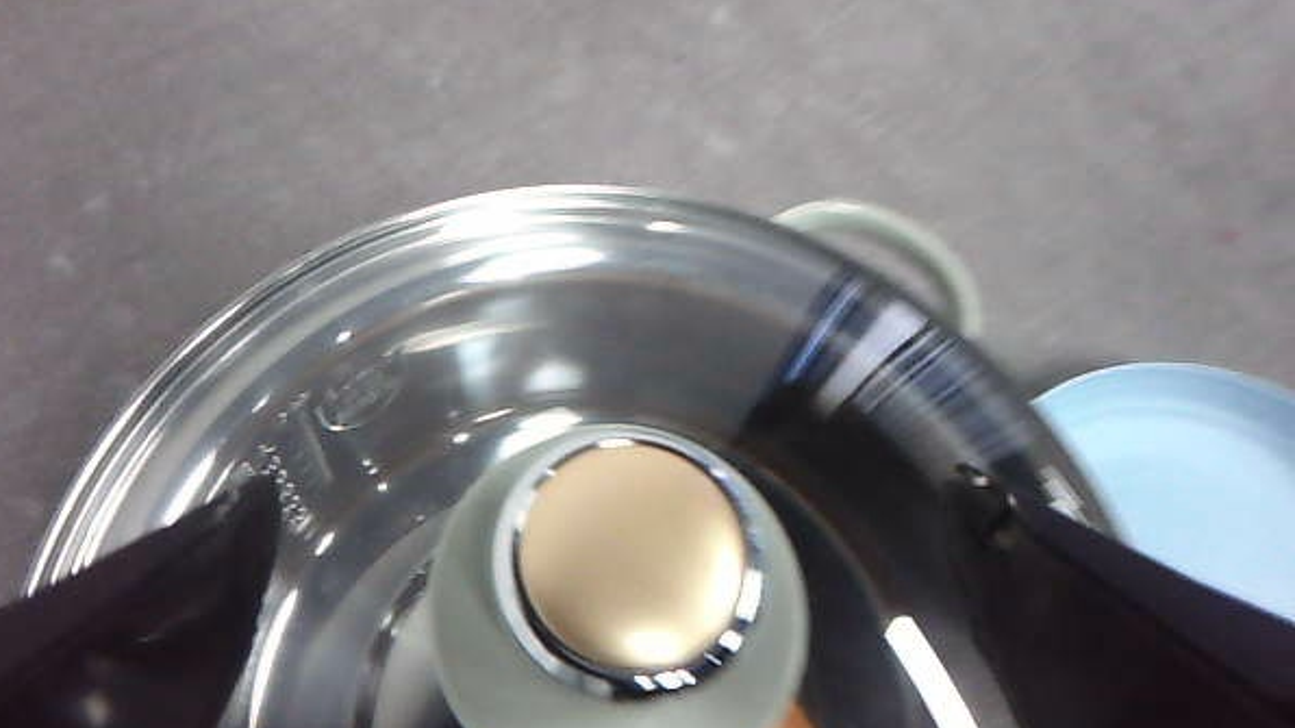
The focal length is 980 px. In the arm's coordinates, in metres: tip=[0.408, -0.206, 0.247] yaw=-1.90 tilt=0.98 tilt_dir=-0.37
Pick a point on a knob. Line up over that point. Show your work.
Knob: at (633, 616)
Spot straight below the gripper: (604, 602)
Error right in the image ~ 0.005 m
Error up in the image ~ -0.002 m
Image right, in the arm's axes = (cos(yaw), sin(yaw)) = (cos(-1.90), sin(-1.90)) = (-0.323, -0.946)
Image up, in the arm's axes = (-sin(yaw), cos(yaw)) = (0.946, -0.323)
Move = error right * image right + error up * image up = 0.005 * (-0.323, -0.946) + (-0.002) * (0.946, -0.323) = (-0.004, -0.004) m
Target = tip + move = (0.408, -0.206) + (-0.004, -0.004) = (0.404, -0.210) m
Distance to move = sqrt((-0.004)**2 + (-0.004)**2) = 0.006 m
Already lined up (within 0.02 m)? 0.006 < 0.02, so yes
